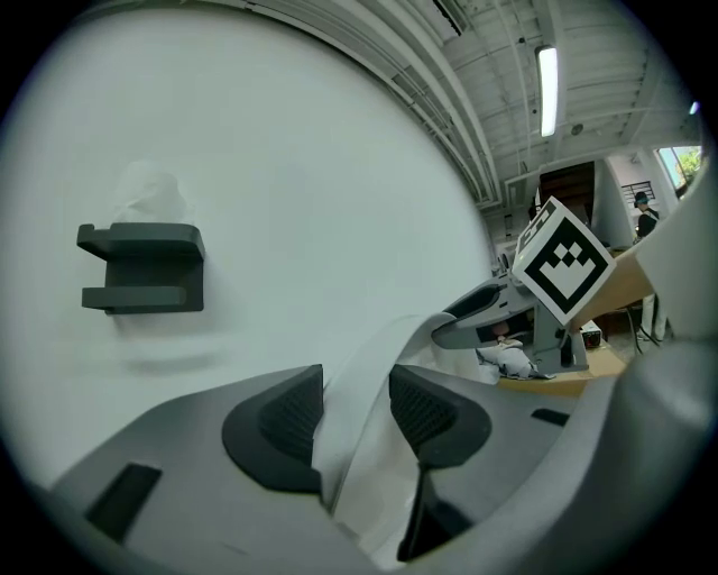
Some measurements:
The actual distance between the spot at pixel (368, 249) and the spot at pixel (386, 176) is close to 369 mm.
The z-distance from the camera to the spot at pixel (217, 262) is 230 mm.
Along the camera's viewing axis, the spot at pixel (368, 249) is 471 mm out.
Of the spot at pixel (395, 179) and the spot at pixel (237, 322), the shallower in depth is the spot at pixel (237, 322).
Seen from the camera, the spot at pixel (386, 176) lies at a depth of 604 mm.
